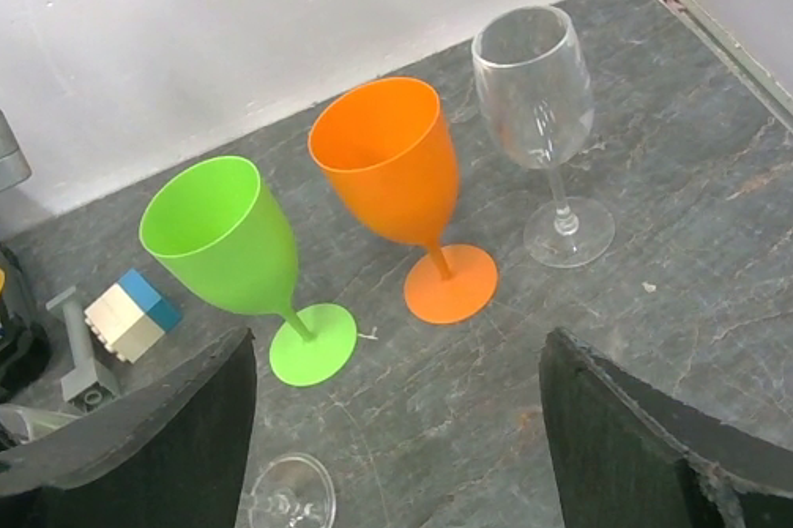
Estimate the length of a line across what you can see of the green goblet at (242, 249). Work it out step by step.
Actual size ≈ 18.4 cm
Edge pixels: (172, 179), (349, 356)
Apparent size = √((349 - 172)² + (356 - 179)²) = 250 px
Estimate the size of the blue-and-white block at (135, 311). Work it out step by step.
Actual size ≈ 6.0 cm
Edge pixels: (102, 341), (157, 293)
Apparent size = √((157 - 102)² + (341 - 293)²) = 73 px
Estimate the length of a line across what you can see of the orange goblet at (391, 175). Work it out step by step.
Actual size ≈ 18.3 cm
Edge pixels: (361, 85), (441, 323)
Apparent size = √((441 - 361)² + (323 - 85)²) = 251 px
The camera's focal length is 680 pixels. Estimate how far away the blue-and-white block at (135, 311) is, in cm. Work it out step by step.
Depth = focal length · actual size / apparent size = 680 · 6.0 / 73 = 55.9 cm
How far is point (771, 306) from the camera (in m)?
0.43
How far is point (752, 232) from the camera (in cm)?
46.5
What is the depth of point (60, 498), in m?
0.06
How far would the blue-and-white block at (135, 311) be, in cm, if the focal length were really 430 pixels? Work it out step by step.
Depth = focal length · actual size / apparent size = 430 · 6.0 / 73 = 35.3 cm
